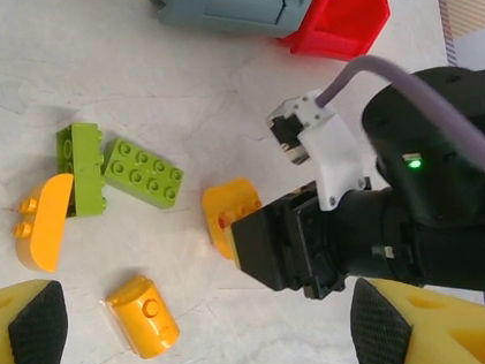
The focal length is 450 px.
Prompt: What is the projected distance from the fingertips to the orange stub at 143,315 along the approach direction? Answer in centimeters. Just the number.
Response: 15.7

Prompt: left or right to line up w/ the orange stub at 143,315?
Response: left

